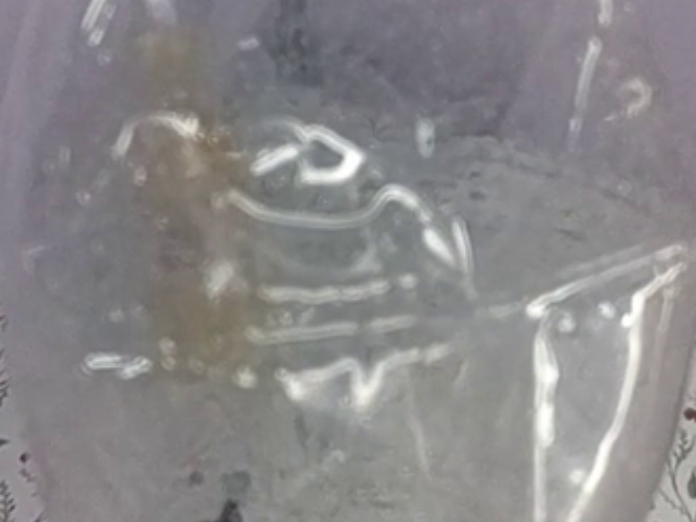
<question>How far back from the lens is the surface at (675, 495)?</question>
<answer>37.4 centimetres</answer>
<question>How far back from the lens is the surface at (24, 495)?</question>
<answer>37.6 centimetres</answer>
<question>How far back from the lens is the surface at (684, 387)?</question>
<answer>42.8 centimetres</answer>
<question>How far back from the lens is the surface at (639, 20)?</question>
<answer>58.4 centimetres</answer>
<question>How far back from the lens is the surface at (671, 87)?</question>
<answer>60.3 centimetres</answer>
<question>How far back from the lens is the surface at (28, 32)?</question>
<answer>56.9 centimetres</answer>
